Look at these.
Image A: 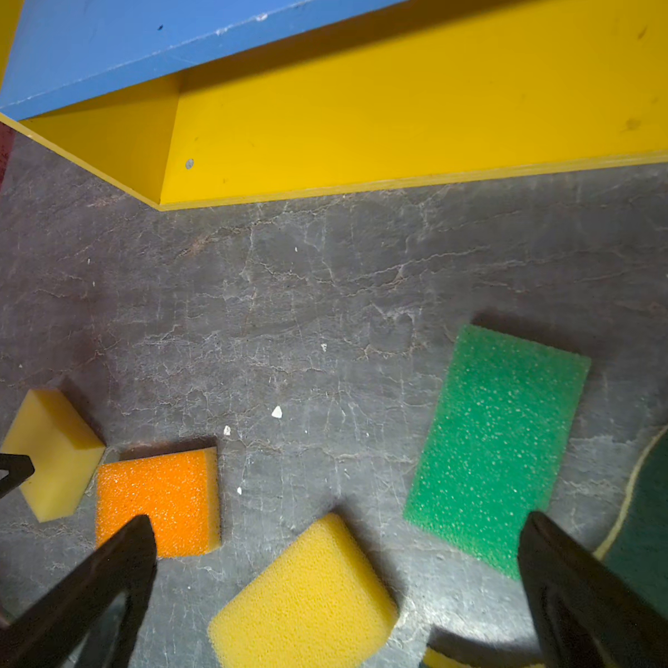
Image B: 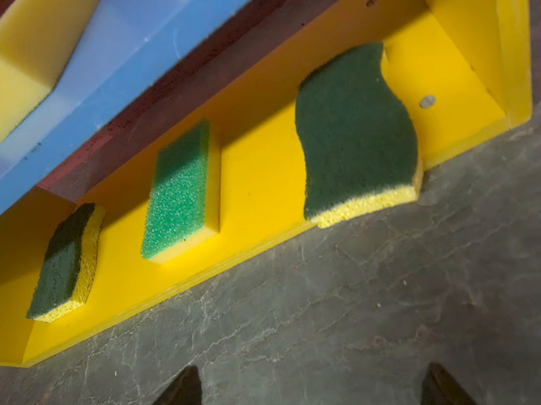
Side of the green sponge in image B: right.
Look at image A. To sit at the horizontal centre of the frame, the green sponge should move left.
